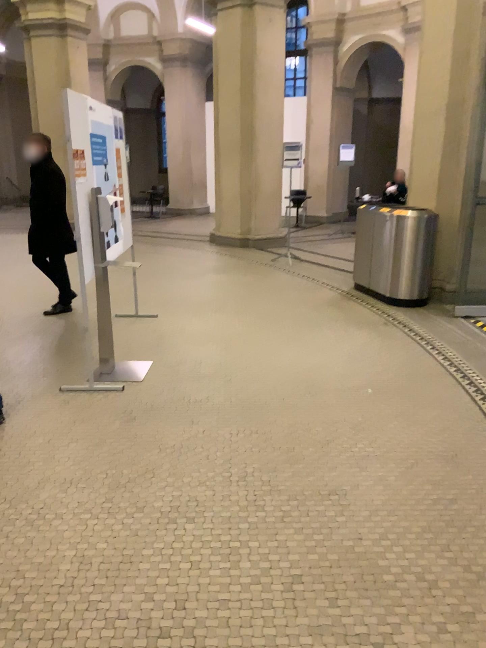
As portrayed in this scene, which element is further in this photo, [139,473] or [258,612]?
[139,473]

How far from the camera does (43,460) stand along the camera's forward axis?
9.27ft

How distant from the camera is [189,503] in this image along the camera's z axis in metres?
2.48

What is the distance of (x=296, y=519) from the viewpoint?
2379 millimetres

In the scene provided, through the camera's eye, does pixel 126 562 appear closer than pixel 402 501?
Yes

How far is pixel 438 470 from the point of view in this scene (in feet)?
8.98

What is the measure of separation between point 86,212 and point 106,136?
26.7 inches

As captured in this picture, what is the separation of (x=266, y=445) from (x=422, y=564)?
1.09 meters

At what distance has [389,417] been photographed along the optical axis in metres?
3.31

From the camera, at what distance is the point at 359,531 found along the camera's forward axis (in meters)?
2.29

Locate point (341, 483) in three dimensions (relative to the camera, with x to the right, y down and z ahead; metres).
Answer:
(0.49, 0.82, 2.64)

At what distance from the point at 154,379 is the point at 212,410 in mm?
643

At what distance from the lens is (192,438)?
3.08 metres

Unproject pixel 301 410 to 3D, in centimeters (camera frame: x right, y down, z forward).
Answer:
(38, 59, 342)

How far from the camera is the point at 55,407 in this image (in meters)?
3.43

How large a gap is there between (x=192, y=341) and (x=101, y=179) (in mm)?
1544

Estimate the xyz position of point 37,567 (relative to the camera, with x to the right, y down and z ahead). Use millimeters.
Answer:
(-794, 974, 2092)

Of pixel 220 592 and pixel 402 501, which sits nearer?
pixel 220 592

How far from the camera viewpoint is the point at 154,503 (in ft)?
8.14

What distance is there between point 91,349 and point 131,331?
0.48 metres

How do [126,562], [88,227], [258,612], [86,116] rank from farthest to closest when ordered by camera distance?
[86,116] > [88,227] > [126,562] > [258,612]

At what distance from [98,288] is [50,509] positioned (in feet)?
5.64

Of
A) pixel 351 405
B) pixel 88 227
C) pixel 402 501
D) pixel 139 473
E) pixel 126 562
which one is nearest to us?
pixel 126 562
